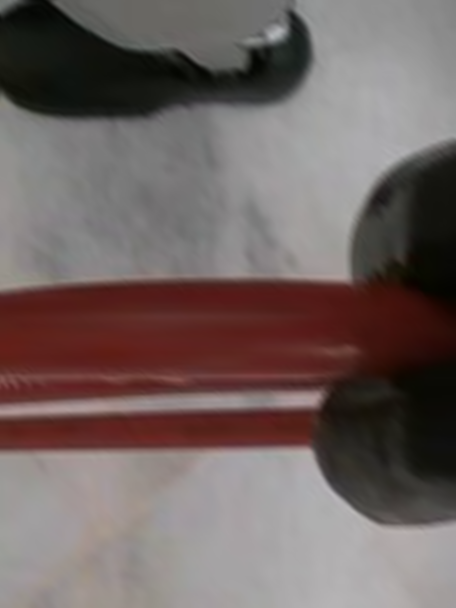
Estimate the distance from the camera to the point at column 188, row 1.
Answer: approximately 35.9 cm
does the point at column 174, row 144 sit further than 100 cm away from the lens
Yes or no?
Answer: no
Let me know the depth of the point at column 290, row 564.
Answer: approximately 66.1 cm
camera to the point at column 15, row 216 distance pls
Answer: approximately 61.8 cm
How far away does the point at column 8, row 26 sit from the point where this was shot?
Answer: approximately 60.0 cm
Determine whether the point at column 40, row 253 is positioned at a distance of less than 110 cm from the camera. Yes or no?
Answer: yes
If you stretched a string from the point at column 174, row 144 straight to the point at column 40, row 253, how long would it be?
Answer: approximately 11.2 cm
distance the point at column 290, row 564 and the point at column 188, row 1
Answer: approximately 42.7 cm
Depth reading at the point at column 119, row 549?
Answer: approximately 63.7 cm
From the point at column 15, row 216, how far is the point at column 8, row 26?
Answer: approximately 11.2 cm
